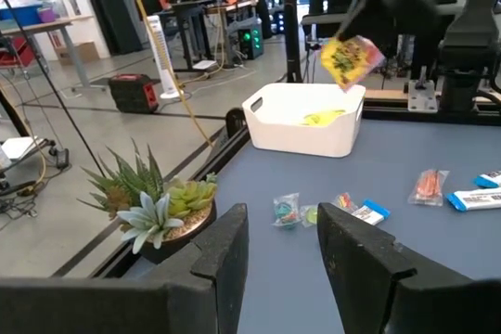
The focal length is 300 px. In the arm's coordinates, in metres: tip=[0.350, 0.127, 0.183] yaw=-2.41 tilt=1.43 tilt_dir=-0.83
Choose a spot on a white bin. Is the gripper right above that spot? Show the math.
White bin: pixel (302, 130)
Going straight down, the gripper lands: below the image
Gap right in the image ≈ 0.051 m
Gap up in the image ≈ 0.370 m
Image right, in the arm's axes = (cos(yaw), sin(yaw)) = (cos(-2.41), sin(-2.41)) = (-0.744, -0.668)
Image up, in the arm's axes = (-sin(yaw), cos(yaw)) = (0.668, -0.744)
Move = gap right × image right + gap up × image up = 0.051 × (-0.744, -0.668) + 0.370 × (0.668, -0.744) = (0.209, -0.309) m
Target = tip + move = (0.350, 0.127) + (0.209, -0.309) = (0.559, -0.182) m
Length of the move = √(0.209² + (-0.309)²) = 0.373 m
Lined up (within 0.02 m)? 0.373 ≥ 0.02, so no
